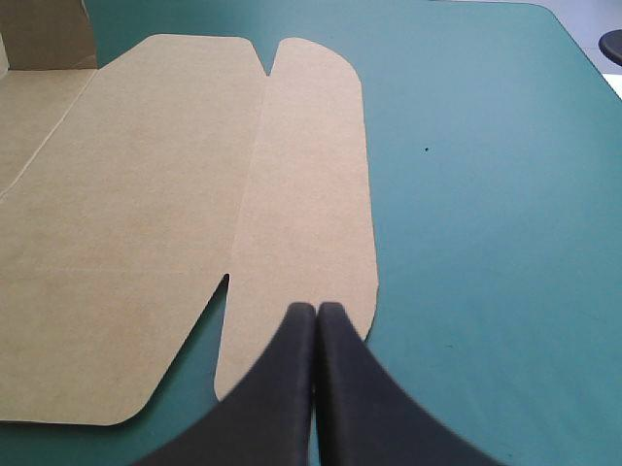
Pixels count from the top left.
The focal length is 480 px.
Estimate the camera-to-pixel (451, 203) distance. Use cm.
38.8
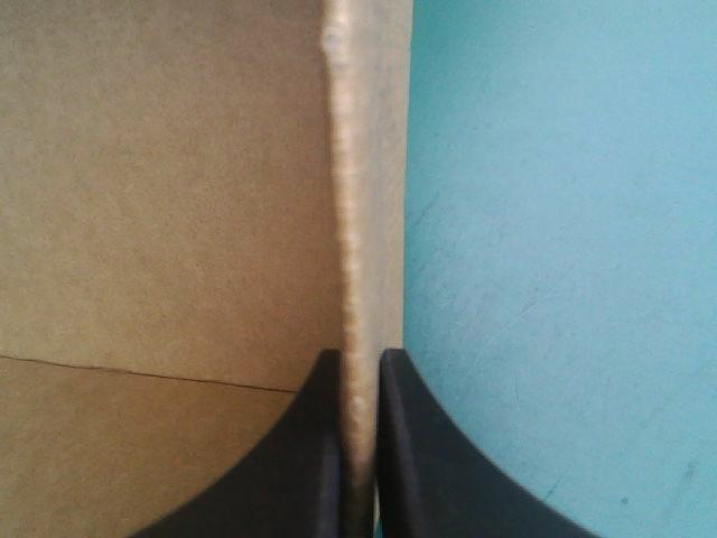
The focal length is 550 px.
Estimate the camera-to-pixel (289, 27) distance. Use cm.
16.1
